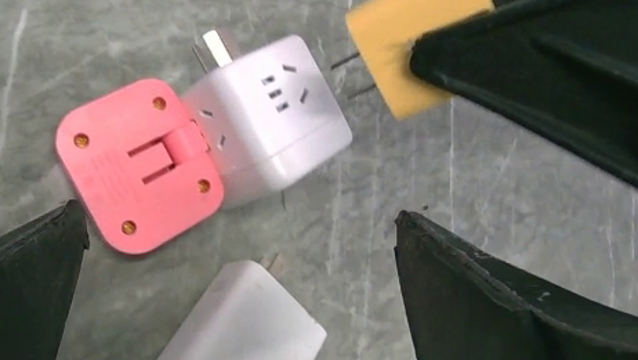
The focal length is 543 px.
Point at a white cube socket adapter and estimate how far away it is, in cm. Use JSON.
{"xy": [271, 117], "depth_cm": 22.5}
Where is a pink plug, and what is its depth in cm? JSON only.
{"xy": [140, 165], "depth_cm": 22.3}
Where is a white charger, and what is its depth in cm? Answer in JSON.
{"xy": [242, 349], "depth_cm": 21.9}
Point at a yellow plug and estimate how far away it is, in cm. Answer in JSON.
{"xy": [417, 35], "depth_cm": 16.5}
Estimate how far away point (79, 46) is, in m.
0.246
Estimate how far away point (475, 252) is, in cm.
11.0
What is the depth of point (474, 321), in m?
0.094
